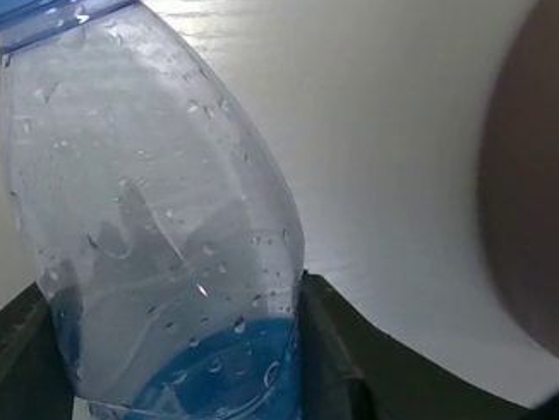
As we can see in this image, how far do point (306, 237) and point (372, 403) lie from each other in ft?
0.37

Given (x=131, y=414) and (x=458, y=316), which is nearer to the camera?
(x=131, y=414)

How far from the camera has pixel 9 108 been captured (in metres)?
0.11

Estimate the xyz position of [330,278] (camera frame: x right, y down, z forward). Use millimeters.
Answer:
(14, 20, 196)

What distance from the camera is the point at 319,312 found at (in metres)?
0.12

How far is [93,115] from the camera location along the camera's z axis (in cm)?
10.7

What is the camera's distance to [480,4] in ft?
0.64

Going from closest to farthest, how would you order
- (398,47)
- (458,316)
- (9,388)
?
(9,388) < (398,47) < (458,316)

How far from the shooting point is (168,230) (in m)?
0.11

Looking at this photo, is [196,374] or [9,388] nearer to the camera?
[9,388]

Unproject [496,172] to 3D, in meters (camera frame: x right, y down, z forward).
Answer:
(0.063, -0.011, 0.203)

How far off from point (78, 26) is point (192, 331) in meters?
0.06

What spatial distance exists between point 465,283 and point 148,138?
139 mm

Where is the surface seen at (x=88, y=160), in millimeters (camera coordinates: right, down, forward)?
(-31, -8, 108)

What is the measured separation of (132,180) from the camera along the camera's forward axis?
0.11 meters

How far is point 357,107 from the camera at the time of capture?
18.7 centimetres

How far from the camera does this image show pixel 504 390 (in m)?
0.23

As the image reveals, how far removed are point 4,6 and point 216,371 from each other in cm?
7.1

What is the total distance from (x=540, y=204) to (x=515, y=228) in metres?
0.01

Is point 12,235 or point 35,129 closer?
point 35,129

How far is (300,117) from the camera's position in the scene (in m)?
0.18

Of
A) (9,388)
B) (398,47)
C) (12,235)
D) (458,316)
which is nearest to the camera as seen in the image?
(9,388)

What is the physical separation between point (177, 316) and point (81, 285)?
0.02 metres
